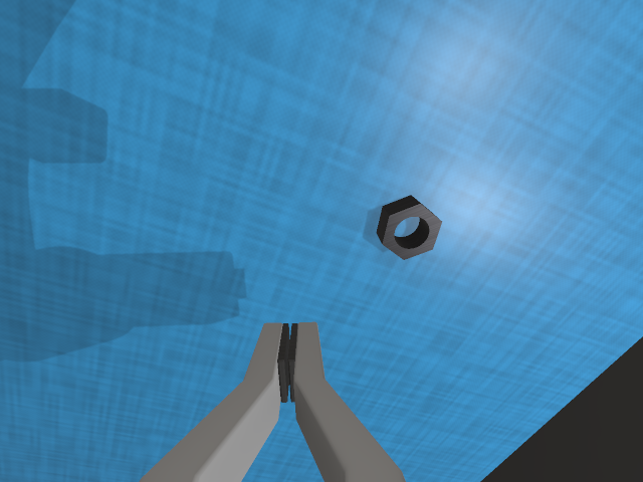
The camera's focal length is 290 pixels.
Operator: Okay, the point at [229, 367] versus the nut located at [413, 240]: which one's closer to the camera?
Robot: the nut located at [413, 240]
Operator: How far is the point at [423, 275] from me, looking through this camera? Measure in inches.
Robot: 8.2 inches
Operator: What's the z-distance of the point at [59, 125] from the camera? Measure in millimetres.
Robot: 155 millimetres
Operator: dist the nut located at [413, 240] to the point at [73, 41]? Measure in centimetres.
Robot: 20.5 centimetres
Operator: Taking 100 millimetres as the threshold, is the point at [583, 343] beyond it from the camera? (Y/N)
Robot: Y
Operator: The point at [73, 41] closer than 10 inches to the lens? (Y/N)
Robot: Y
